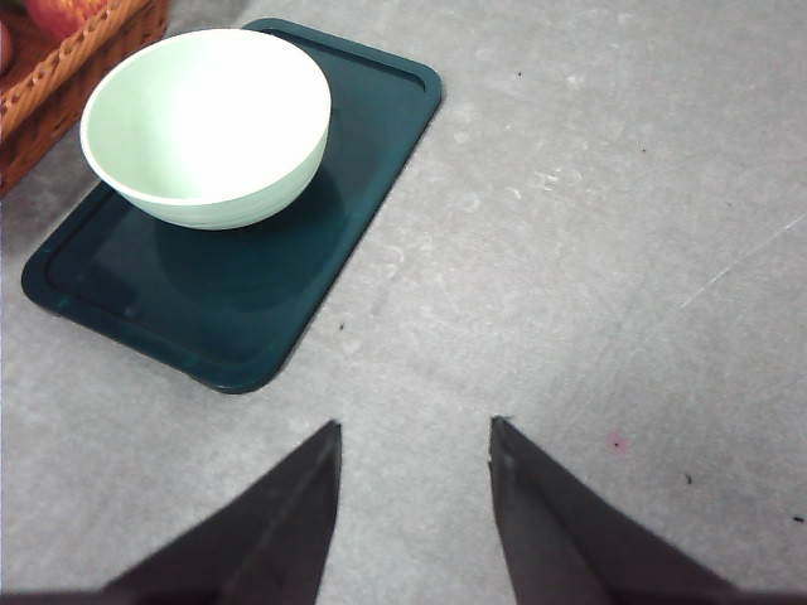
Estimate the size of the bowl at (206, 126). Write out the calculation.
Physical span ≈ 12.3 cm
Edge pixels: (80, 129), (327, 129)
Span in pixels = 327 - 80 = 247 px
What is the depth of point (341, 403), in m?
0.302
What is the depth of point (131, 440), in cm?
29.1
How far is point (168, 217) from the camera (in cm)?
29.5
